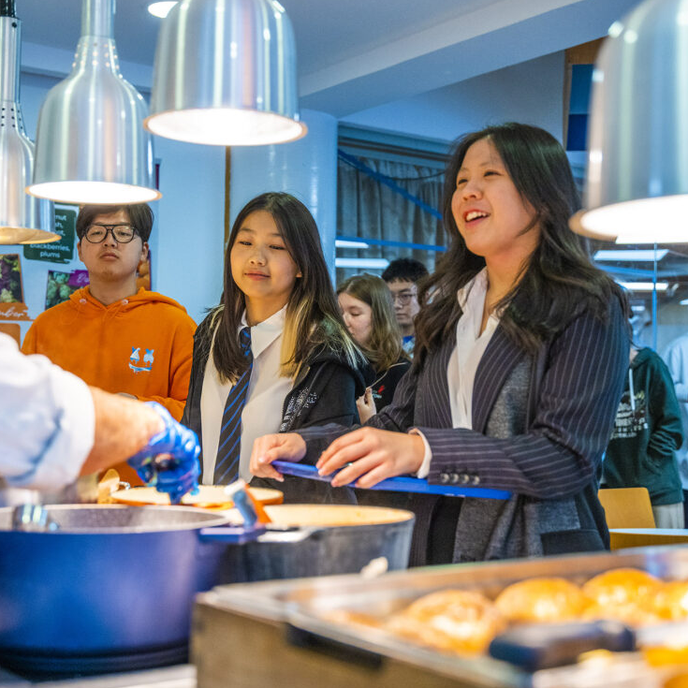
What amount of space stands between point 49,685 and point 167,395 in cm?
209

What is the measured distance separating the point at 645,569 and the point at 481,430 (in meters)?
0.72

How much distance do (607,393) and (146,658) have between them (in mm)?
960

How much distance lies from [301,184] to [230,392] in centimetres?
315

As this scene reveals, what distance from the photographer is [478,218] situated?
1782 mm

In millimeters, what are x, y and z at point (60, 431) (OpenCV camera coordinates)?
(-277, 86, 893)

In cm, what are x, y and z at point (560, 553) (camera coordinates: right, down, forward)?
(36, 35, 153)

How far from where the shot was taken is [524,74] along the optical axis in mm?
6614

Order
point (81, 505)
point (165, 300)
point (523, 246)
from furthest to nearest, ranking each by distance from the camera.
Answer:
point (165, 300) → point (523, 246) → point (81, 505)

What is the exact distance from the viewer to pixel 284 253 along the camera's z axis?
7.77 feet

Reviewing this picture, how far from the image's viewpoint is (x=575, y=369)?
1571 millimetres

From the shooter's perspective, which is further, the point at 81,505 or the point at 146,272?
the point at 146,272

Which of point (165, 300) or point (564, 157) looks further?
point (165, 300)

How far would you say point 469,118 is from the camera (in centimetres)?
651

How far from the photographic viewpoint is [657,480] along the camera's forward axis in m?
3.81

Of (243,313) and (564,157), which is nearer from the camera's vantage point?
(564,157)

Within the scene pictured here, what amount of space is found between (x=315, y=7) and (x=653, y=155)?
3.82 meters

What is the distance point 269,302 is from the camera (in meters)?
2.39

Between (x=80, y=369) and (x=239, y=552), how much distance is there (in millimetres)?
2104

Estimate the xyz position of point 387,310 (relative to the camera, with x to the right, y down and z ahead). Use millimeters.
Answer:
(188, -144, 3895)

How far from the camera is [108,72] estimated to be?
1.46 m

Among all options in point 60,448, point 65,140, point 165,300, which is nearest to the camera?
point 60,448

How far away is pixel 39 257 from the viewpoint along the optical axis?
15.7 ft
